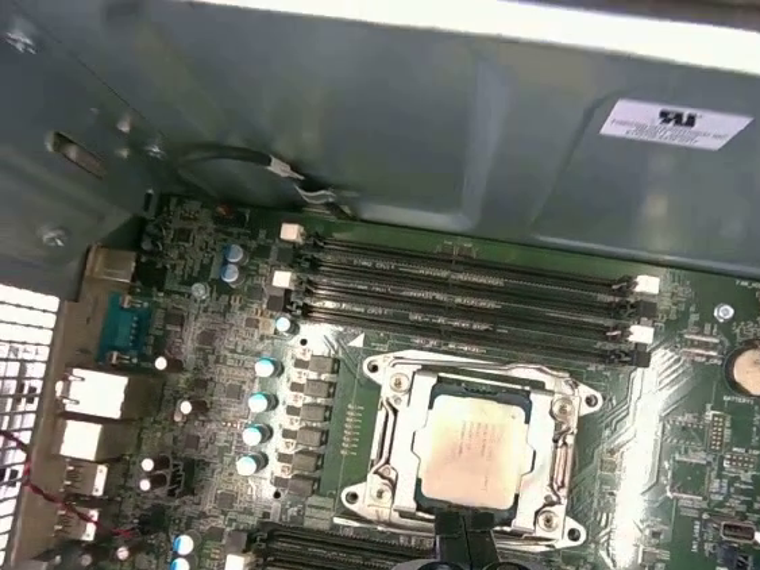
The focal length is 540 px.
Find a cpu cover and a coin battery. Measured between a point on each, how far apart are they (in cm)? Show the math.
Cpu cover: pixel (382, 453), depth ≈ 22.8 cm
Coin battery: pixel (753, 368), depth ≈ 22.6 cm
Difference in the image plane ≈ 16.2 cm
Depth difference = 22.8 - 22.6 = 0.2 cm
Straight-line distance = √(difference in the image plane² + depth difference²) = √(16.2² + 0.2²) = 16.2 cm
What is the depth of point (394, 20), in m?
0.10
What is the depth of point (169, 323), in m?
0.24
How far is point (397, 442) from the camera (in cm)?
22.5
